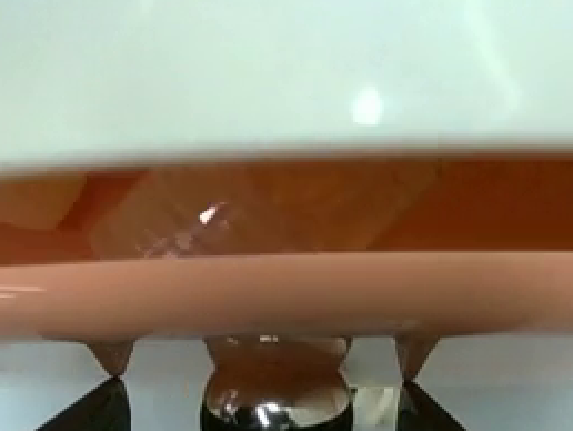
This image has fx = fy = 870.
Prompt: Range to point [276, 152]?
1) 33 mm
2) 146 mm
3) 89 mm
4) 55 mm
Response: 3

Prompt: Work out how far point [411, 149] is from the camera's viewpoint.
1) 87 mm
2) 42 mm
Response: 1

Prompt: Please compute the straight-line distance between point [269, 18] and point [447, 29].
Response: 18 mm

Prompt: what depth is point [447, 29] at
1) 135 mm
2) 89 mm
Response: 2

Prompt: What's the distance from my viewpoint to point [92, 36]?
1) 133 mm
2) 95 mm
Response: 2

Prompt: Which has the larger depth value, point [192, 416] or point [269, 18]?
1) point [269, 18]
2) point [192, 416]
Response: 2

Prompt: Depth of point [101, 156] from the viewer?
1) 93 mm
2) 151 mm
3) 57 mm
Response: 1

